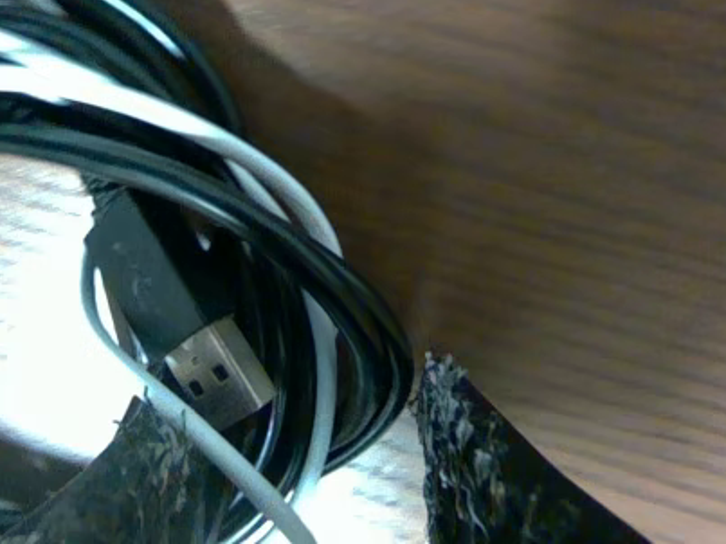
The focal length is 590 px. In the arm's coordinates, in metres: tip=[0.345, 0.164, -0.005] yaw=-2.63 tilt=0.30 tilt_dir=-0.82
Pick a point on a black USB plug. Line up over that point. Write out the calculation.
Black USB plug: pixel (163, 283)
Spot straight below the gripper: (303, 431)
Error right in the picture: about -0.020 m
Error up in the picture: about 0.025 m
Picture right, in the arm's axes = (cos(yaw), sin(yaw)) = (cos(-2.63), sin(-2.63)) = (-0.872, -0.490)
Picture up, in the arm's axes = (-sin(yaw), cos(yaw)) = (0.490, -0.872)
Move = error right * picture right + error up * picture up = -0.020 * (-0.872, -0.490) + 0.025 * (0.490, -0.872) = (0.030, -0.012) m
New position = tip + move = (0.345, 0.164) + (0.030, -0.012) = (0.375, 0.152) m
Length of the move = sqrt(0.030^2 + (-0.012)^2) = 0.032 m
Lined up before the move (within 0.02 m)? 0.032 >= 0.02, so no
